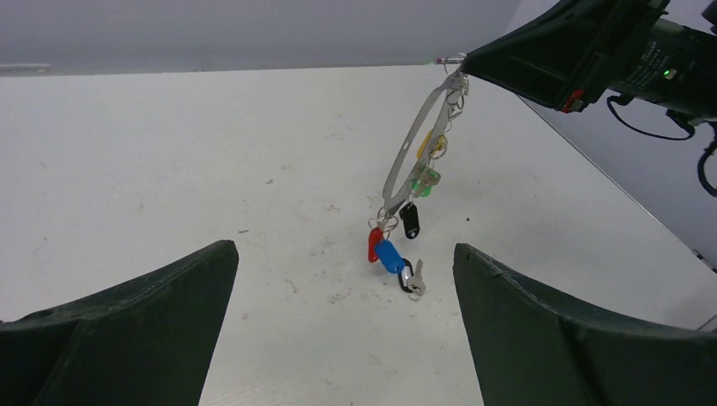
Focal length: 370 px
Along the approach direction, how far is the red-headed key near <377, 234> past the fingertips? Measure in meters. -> 0.169 meters
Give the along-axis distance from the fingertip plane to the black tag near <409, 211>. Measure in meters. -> 0.180 meters
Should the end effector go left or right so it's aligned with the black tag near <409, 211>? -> right
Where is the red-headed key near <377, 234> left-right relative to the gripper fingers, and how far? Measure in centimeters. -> 2.8 centimeters to the right
